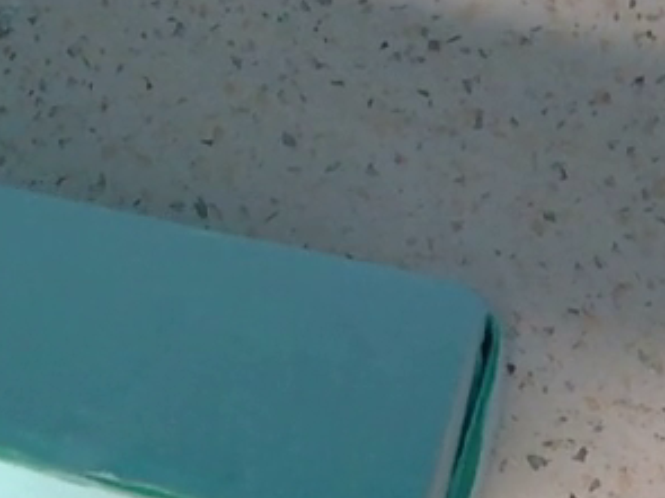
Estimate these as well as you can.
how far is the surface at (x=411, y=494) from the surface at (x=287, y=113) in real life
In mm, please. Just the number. 139
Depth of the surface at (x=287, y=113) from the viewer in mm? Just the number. 212
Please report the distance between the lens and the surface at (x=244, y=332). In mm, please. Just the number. 107
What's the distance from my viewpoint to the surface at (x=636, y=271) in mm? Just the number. 191
